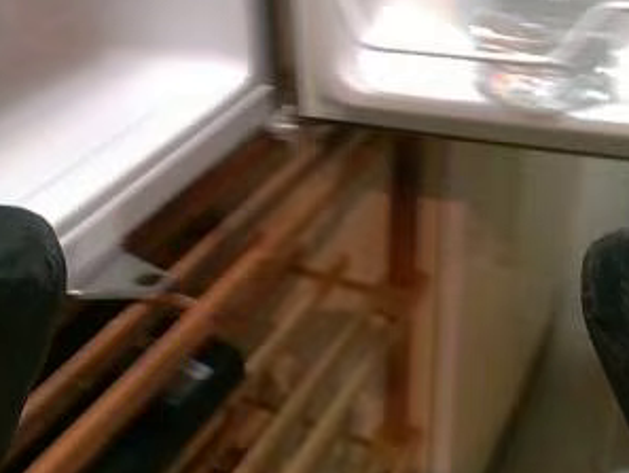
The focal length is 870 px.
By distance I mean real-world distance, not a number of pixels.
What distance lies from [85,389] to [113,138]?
0.134m

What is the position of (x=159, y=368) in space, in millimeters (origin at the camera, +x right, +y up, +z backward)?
(-81, -68, -453)

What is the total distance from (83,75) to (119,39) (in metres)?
0.044

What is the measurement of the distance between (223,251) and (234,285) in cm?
2.5

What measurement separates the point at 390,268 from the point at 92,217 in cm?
39.1

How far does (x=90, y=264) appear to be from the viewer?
421mm

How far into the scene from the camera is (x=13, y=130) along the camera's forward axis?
1.538 ft

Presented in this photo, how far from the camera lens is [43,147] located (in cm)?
45.7

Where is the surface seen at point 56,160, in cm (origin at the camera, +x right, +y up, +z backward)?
(-13.6, 4.0, -44.6)

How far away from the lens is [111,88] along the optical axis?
51.2 cm

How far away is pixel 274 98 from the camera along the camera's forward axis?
527 mm

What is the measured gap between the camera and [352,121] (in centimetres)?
50.1

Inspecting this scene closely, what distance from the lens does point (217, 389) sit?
1.679 feet

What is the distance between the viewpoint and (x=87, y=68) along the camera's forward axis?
527mm

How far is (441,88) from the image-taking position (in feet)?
1.507

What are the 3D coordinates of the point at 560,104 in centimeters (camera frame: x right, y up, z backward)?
(11.7, 6.3, -41.9)
